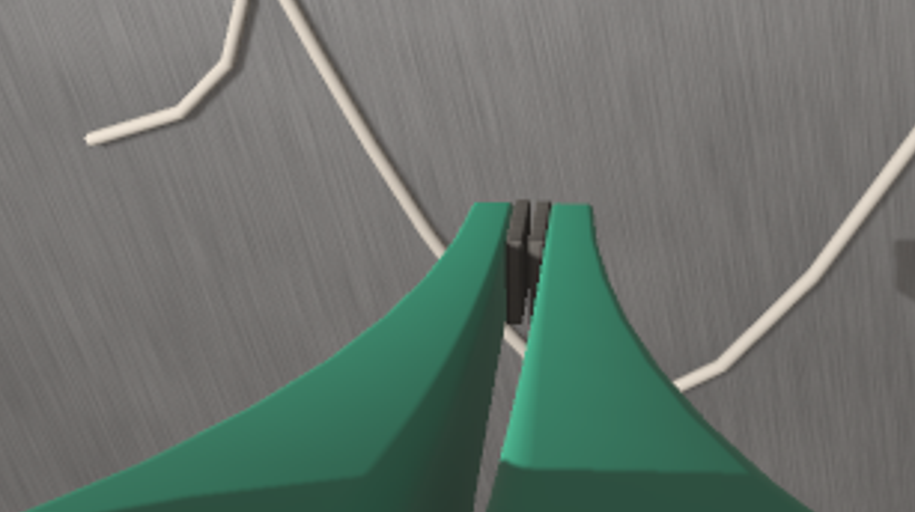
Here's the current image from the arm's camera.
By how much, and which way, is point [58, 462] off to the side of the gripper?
Left: 15.7 cm.

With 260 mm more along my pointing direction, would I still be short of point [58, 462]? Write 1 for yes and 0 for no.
0

